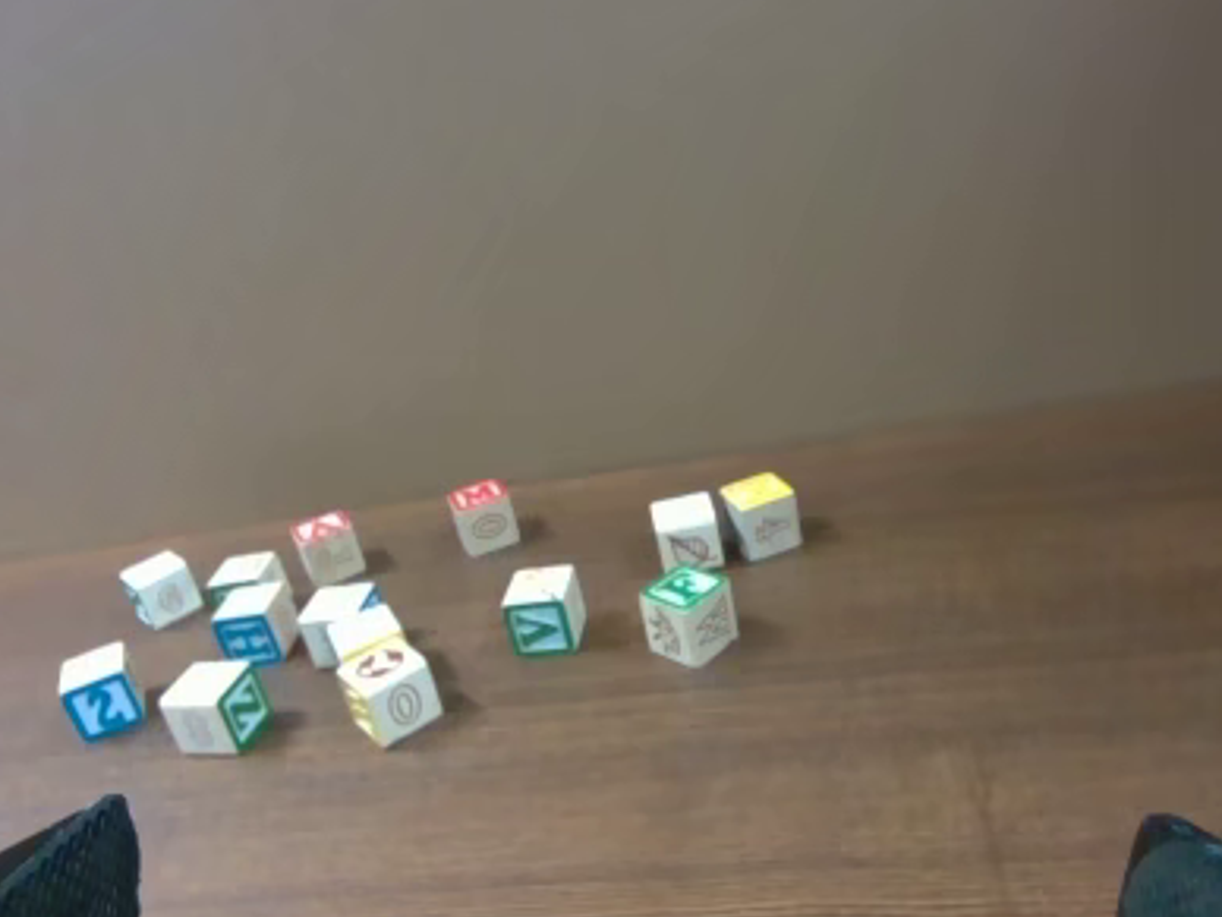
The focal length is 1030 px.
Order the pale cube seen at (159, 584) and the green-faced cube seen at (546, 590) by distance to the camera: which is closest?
the green-faced cube

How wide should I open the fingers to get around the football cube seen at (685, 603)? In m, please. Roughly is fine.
0.04 m

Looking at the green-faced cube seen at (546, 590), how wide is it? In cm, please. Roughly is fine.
4 cm

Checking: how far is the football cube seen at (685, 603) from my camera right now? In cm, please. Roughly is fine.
43 cm

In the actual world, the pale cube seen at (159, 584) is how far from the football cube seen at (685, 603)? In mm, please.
314 mm

